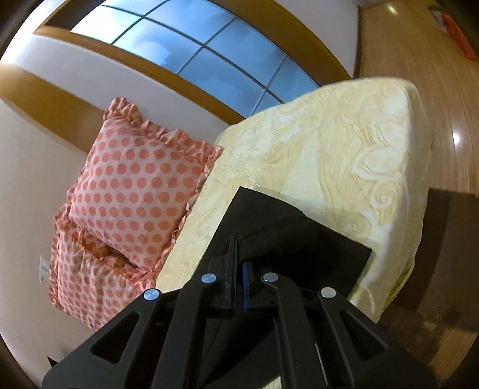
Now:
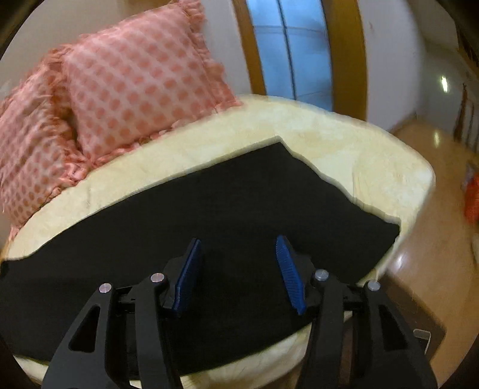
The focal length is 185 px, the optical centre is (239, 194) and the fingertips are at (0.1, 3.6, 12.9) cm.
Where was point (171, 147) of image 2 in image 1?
[192, 230]
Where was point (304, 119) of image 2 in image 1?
[265, 131]
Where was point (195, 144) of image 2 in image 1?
[205, 218]
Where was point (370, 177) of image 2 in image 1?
[335, 164]
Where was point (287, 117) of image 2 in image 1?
[253, 140]
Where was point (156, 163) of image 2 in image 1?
[190, 253]
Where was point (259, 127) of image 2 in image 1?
[237, 171]
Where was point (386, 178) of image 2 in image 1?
[352, 149]
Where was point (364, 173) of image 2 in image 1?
[327, 160]
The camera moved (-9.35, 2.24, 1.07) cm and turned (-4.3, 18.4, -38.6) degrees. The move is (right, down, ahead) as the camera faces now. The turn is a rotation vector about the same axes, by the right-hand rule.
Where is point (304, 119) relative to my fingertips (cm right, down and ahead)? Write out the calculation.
Same point in image 1: (265, 131)
Lens distortion: too large to triangulate
Estimated depth ≈ 28.4 cm
Right of the camera ≈ 11.2 cm
Down from the camera ≈ -12.9 cm
From the fingertips = (right, down, depth) − fingertips = (11.2, -12.9, 28.4) − (0.1, 3.6, 12.9) = (11.1, -16.5, 15.5) cm
If I closed now, would that point be between the fingertips? no
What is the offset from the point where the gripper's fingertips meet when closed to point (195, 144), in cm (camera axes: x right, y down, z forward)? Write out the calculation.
Same point in image 1: (205, 218)
Lens distortion: small
Without the rotation = (205, 218) rotated by (4.3, -18.4, 38.6) degrees = (138, 156)
Shift in x = 138 − 195 = -57 px
Pixels from centre = 138 − 239 = -101 px
Depth = (focal length × move right − pixels from centre × move ahead) ÷ shift = (185 × (-9.35) − (-101) × 1.07) ÷ (-57) = (-1729.75 − (-108.07)) ÷ (-57) = -1621.68 ÷ (-57) = 28.5 cm
Right of the camera ≈ -7.1 cm
Down from the camera ≈ -8.1 cm
From the fingertips = (right, down, depth) − fingertips = (-7.1, -8.1, 28.5) − (0.1, 3.6, 12.9) = (-7.2, -11.7, 15.6) cm
If I closed now, would that point be between the fingertips? no
